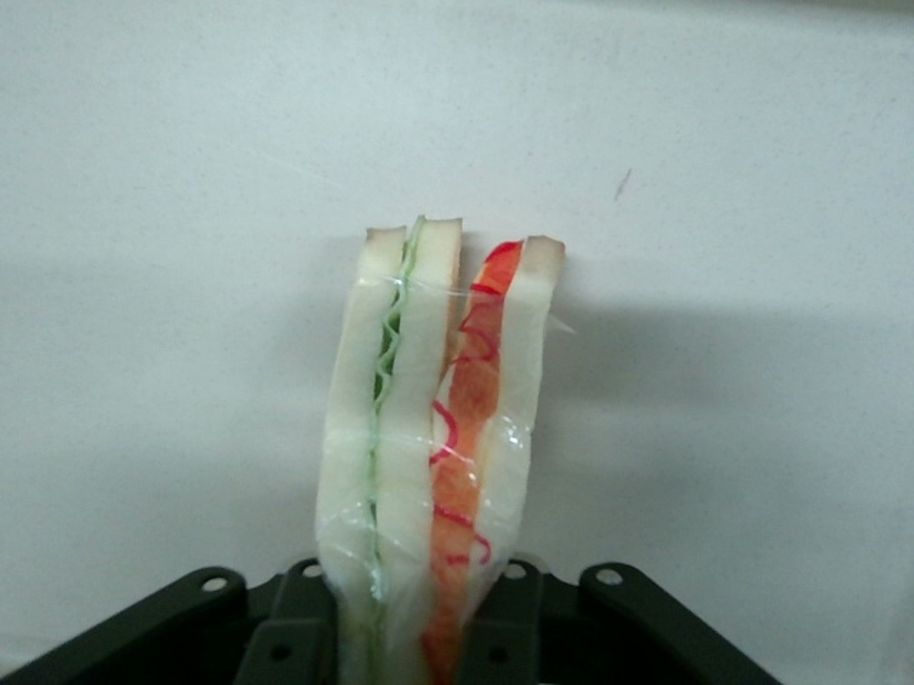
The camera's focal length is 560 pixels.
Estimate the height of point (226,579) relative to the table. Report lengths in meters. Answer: approximately 0.077 metres
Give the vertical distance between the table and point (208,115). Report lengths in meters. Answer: approximately 0.000 metres
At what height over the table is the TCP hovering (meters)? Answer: approximately 0.029 metres
